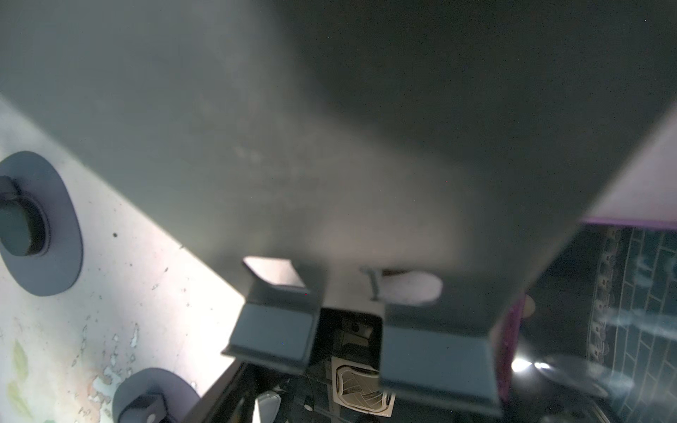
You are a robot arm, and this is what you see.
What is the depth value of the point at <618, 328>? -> roughly 7.3 cm
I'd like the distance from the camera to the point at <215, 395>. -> roughly 5.9 cm
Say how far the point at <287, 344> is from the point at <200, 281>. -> roughly 8.3 cm
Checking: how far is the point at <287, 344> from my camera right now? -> roughly 6.3 cm
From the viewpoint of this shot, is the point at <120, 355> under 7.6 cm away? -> no
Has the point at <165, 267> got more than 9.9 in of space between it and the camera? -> no
